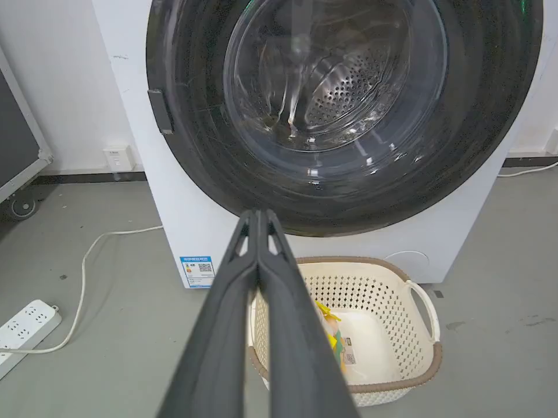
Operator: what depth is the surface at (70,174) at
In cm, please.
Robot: Its depth is about 110cm.
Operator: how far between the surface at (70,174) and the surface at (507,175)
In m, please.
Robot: 1.70m or so.
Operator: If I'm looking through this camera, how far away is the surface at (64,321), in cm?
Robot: The surface at (64,321) sits about 64cm away.
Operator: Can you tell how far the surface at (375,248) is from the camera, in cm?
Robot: Maybe 59cm.
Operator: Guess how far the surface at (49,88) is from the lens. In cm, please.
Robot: That's 89cm.
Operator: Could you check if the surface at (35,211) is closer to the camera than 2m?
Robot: Yes
